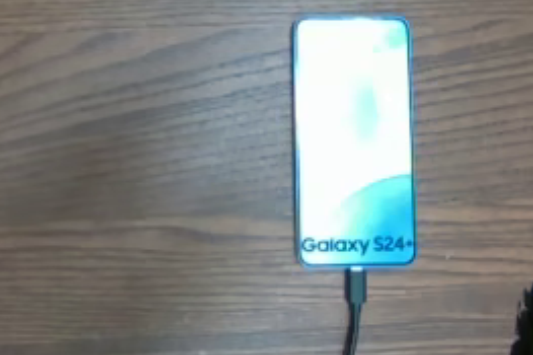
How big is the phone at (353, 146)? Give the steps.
Actual span ≈ 15.5 cm
Opposite edges: (350, 18), (357, 265)
Apparent span = √((357 - 350)² + (265 - 18)²) = 247 px
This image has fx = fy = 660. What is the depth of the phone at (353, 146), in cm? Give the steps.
Depth = focal length × actual span / apparent span = 660 × 15.5 / 247 = 41.4 cm
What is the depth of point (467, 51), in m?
0.43
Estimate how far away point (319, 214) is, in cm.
40.9
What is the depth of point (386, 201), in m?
0.41
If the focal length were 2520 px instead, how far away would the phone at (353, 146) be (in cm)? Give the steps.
Depth = focal length × actual span / apparent span = 2520 × 15.5 / 247 = 158.1 cm
